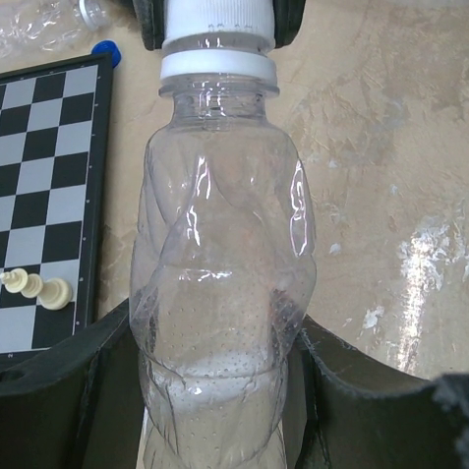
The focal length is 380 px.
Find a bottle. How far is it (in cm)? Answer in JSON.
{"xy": [222, 282], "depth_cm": 8.7}
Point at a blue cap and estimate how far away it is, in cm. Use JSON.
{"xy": [104, 46], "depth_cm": 41.3}
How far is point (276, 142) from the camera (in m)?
0.097
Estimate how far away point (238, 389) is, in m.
0.087
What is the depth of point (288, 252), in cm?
9.4
